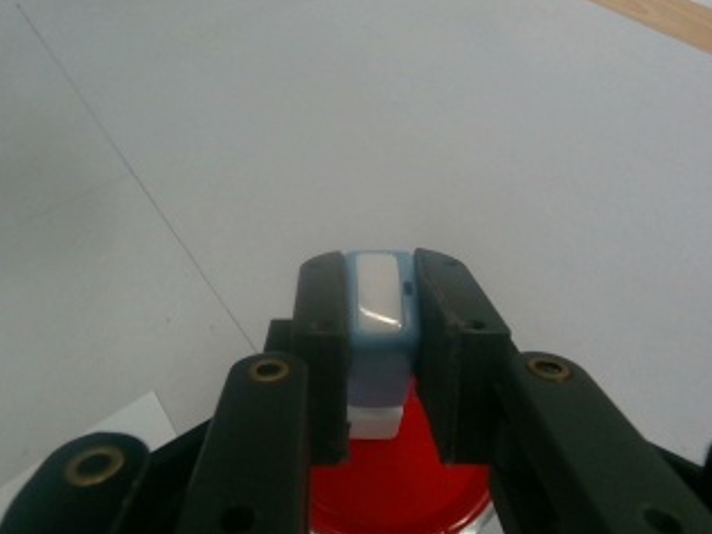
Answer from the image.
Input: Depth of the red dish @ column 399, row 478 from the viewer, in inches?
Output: 5.3
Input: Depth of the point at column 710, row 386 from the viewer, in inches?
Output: 6.5
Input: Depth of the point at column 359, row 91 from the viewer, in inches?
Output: 10.1
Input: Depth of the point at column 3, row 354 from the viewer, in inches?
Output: 6.5
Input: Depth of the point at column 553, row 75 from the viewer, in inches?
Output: 10.6
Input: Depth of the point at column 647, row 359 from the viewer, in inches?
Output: 6.7
